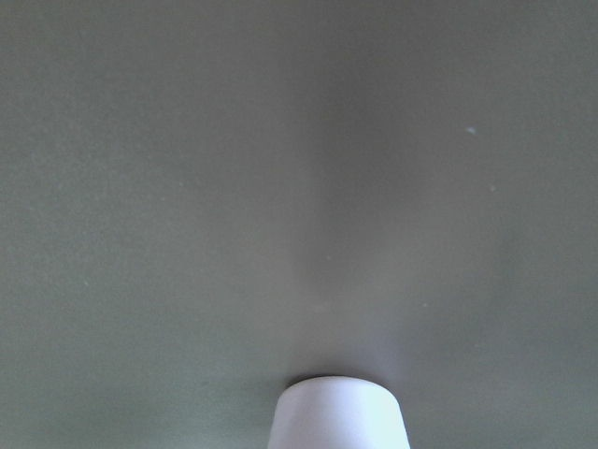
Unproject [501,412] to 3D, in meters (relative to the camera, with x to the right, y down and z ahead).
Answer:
(0.101, 0.093, 0.217)

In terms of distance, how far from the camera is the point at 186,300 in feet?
0.522

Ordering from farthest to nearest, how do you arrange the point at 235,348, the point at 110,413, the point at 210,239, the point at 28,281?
the point at 110,413, the point at 235,348, the point at 28,281, the point at 210,239

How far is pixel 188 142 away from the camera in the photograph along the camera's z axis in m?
0.110

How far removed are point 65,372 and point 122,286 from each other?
86mm

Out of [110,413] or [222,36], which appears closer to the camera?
[222,36]

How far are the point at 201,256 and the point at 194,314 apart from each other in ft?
0.115

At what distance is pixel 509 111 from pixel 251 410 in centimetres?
19.3

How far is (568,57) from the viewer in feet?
0.296

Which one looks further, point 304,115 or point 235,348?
point 235,348

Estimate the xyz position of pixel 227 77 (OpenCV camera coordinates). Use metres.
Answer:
(-0.016, -0.033, 0.097)

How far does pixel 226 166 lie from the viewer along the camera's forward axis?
0.114 meters

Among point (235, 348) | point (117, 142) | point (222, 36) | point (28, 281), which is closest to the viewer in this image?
point (222, 36)

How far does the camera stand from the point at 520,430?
0.233 meters

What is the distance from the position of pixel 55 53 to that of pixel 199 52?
32mm

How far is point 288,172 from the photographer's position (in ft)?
0.377

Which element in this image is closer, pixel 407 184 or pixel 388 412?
pixel 407 184

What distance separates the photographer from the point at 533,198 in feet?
0.386

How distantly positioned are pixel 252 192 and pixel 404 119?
0.146 ft

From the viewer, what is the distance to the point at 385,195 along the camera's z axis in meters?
0.119

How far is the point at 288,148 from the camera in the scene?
0.109 metres

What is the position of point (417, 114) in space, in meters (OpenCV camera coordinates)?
(0.027, -0.026, 0.101)

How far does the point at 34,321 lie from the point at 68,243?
0.191 ft
